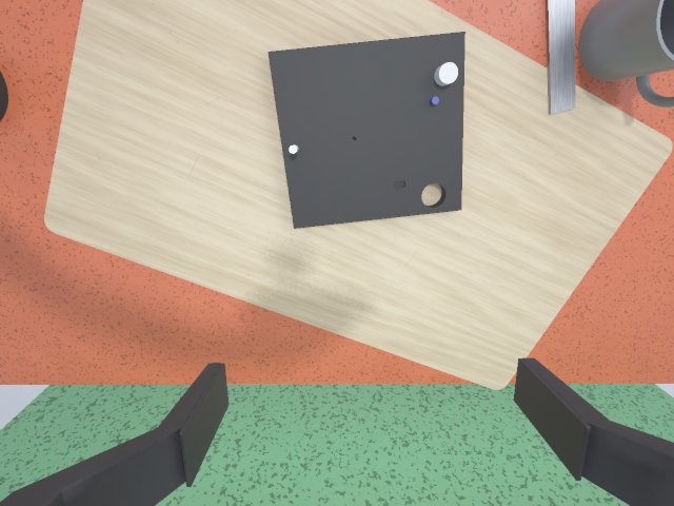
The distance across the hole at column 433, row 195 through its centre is 0.028 metres.
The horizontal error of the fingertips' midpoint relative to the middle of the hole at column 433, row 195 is 0.116 metres.
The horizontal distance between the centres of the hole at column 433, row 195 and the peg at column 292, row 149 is 0.166 metres.
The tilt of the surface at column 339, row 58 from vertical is 90 degrees.
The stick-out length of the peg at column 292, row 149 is 0.027 metres.
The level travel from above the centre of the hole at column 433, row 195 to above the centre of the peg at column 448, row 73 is 0.124 metres.
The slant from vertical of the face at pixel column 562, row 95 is 90 degrees.
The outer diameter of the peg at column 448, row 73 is 0.019 metres.
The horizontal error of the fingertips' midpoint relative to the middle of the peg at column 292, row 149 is 0.073 metres.
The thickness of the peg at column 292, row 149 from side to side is 0.008 metres.
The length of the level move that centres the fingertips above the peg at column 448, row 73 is 0.175 metres.
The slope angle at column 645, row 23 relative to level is 90 degrees.
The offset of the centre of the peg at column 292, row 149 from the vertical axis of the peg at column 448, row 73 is 0.172 metres.
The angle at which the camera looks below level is 71 degrees.
